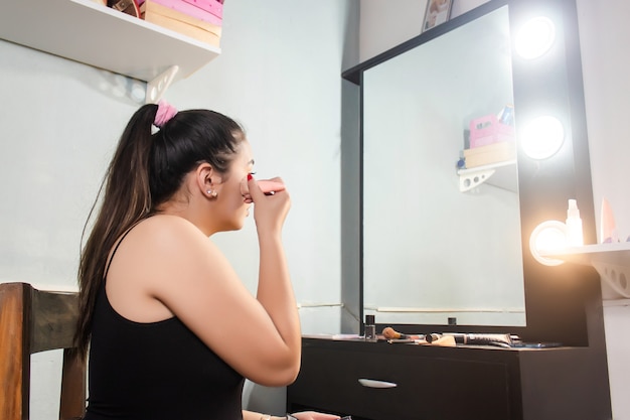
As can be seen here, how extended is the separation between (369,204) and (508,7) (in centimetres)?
68

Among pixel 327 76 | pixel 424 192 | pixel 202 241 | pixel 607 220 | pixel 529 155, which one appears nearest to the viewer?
pixel 202 241

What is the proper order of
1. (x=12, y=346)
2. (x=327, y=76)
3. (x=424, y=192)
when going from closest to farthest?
(x=12, y=346), (x=424, y=192), (x=327, y=76)

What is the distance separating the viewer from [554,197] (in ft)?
4.07

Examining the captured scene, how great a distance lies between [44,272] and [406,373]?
80 cm

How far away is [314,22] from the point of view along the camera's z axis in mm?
1842

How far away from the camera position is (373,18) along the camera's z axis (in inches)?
75.0

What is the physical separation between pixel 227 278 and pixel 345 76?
1295 millimetres

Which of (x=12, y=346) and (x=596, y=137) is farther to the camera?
(x=596, y=137)

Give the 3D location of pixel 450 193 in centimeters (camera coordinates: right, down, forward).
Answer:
(37, -4, 149)

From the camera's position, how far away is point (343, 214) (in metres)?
1.80

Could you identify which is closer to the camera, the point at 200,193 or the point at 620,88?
the point at 200,193

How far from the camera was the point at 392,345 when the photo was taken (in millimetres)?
1145

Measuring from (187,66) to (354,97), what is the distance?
2.42 ft

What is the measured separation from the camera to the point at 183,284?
705 millimetres

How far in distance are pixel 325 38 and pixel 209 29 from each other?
671 millimetres

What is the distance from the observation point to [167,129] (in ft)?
2.89

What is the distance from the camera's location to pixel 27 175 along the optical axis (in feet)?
3.88

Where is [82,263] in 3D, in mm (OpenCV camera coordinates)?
(-362, 83, 849)

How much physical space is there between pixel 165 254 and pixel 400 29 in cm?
134

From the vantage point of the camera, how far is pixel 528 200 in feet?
4.22

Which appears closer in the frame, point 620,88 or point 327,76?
point 620,88

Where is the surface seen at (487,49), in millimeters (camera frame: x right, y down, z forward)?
(459, -426, 1454)
